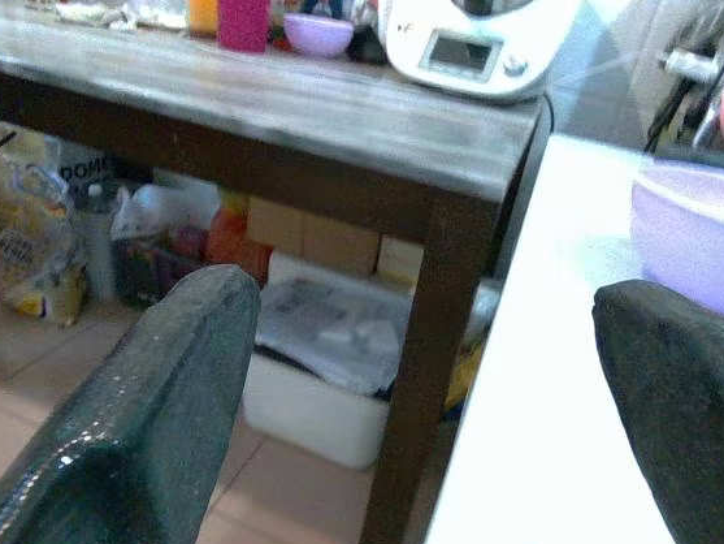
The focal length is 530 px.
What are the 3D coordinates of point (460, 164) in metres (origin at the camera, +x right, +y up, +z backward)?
(0.095, 0.102, -0.498)

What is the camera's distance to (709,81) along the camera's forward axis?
2.379 ft

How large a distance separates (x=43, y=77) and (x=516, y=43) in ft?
2.089

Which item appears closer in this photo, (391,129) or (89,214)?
(391,129)

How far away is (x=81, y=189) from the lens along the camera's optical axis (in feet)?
4.321

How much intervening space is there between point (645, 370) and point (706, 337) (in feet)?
0.043

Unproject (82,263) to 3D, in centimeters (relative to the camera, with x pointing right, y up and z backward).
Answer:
(-67.9, 2.1, -129.9)

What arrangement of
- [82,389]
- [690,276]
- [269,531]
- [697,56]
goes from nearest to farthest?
1. [82,389]
2. [690,276]
3. [697,56]
4. [269,531]

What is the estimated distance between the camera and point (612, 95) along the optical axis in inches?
39.56

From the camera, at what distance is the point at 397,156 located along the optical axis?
1.620ft

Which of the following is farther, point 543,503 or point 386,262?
point 386,262

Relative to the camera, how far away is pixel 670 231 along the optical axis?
300 mm

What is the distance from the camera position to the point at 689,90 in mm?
827

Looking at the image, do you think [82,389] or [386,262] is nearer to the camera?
[82,389]

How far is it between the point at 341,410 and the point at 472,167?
58.3 centimetres

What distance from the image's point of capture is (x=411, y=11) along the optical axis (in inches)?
33.58

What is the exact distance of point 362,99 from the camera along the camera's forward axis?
27.68 inches

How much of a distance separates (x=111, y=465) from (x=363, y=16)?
1140 millimetres

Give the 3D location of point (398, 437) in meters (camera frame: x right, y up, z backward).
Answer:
(0.048, -0.215, -0.684)

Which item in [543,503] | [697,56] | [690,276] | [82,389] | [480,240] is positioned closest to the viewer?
[82,389]

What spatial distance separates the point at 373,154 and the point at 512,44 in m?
0.437

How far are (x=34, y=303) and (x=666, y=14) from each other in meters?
1.463

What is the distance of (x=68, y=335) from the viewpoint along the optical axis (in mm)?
1259
